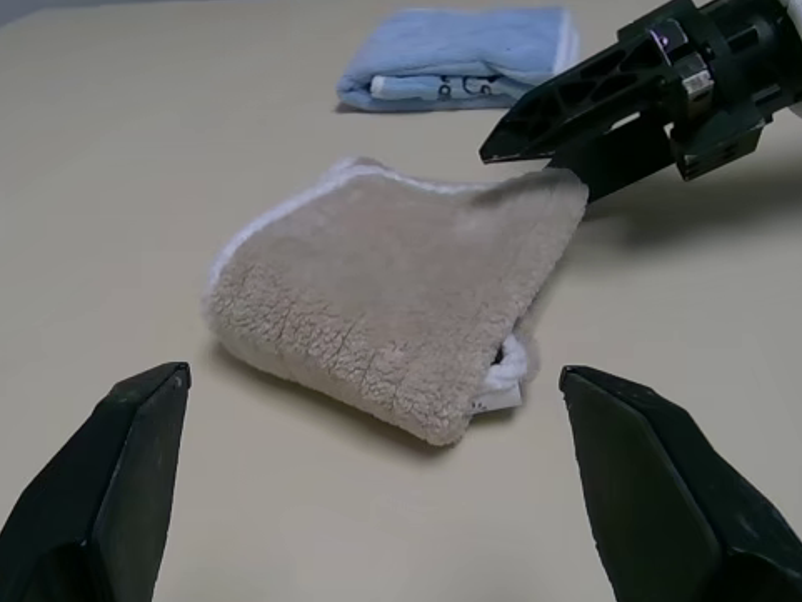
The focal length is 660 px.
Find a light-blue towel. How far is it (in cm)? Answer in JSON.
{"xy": [434, 59], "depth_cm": 45.4}
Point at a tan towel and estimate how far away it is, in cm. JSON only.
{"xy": [382, 290], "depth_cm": 25.6}
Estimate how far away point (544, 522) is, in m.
0.21
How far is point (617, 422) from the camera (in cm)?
10.0
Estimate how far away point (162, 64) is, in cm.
68.5
